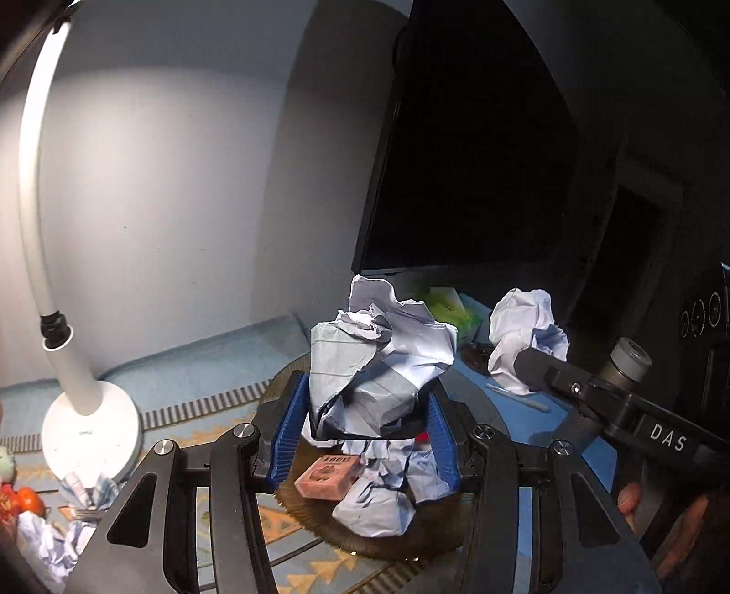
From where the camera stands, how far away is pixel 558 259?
149.8 cm

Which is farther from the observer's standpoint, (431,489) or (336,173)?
(336,173)

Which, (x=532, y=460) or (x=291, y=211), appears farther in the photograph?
(x=291, y=211)

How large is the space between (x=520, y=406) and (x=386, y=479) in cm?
31.3

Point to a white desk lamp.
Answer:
(86,425)

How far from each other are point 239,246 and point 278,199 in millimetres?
78

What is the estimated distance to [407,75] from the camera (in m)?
0.228

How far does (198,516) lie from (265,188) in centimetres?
37.2

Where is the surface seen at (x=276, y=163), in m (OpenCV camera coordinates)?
(-0.104, -0.173, 0.304)

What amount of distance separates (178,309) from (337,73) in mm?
373

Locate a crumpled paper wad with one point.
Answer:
(378,361)

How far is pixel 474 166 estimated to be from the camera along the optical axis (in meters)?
0.359

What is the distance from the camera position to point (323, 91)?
0.282m

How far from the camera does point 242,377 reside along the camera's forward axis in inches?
13.87

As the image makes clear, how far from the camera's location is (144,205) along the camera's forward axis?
225 mm

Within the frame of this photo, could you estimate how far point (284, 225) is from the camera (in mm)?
355

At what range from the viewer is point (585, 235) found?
4.613 feet

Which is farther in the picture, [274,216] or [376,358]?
[274,216]

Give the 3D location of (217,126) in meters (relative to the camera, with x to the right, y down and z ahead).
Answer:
(-0.159, -0.196, 0.234)

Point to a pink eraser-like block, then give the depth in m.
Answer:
[327, 474], 0.220 m
